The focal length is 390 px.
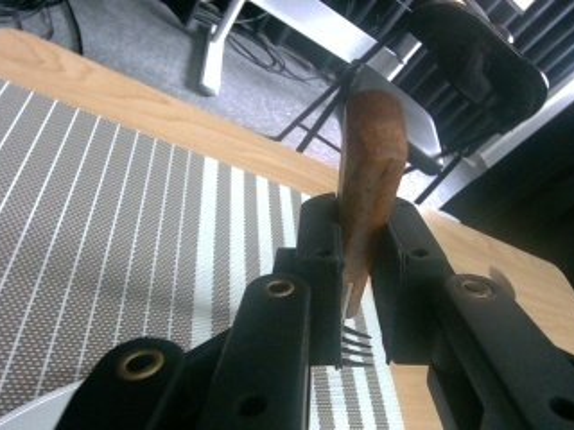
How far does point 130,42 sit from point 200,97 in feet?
0.979

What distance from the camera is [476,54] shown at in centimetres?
87.3

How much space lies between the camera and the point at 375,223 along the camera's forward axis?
0.087 meters

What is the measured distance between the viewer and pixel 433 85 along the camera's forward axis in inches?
85.52

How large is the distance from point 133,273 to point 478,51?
3.039ft

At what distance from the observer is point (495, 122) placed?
0.972 m

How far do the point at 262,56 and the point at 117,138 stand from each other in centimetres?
176.2

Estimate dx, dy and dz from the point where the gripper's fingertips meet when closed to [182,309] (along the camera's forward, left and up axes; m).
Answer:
(0.111, 0.077, -0.045)

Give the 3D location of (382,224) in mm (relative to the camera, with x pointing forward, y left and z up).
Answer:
(88, -22, -2)

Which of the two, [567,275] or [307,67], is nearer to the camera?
[567,275]

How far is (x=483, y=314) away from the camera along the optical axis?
0.198 feet

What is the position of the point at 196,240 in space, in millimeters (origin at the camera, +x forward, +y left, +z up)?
(257, 58, -17)

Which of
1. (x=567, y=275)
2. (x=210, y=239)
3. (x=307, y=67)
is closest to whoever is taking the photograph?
(x=210, y=239)

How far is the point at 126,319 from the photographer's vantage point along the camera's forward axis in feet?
0.668

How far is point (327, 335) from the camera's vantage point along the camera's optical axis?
0.078 m

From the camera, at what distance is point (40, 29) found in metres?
1.198

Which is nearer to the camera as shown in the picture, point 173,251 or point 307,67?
point 173,251

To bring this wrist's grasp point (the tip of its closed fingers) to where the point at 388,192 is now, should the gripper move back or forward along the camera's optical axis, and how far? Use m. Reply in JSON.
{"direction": "back", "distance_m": 0.033}

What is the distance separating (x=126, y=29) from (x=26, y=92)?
53.56 inches

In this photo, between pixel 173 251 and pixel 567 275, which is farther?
pixel 567 275

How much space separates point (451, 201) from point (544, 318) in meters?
1.145

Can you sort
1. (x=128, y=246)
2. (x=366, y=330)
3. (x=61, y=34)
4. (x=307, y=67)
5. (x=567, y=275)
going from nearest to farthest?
(x=128, y=246)
(x=366, y=330)
(x=61, y=34)
(x=567, y=275)
(x=307, y=67)

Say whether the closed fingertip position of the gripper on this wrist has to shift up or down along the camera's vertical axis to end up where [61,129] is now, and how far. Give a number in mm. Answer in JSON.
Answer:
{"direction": "up", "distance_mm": 61}

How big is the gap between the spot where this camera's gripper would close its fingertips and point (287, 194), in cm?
22.9

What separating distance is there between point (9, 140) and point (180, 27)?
1.597 meters

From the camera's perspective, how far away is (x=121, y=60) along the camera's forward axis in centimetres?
130.9

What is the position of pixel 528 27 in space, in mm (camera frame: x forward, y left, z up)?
(2039, -1333, 1038)
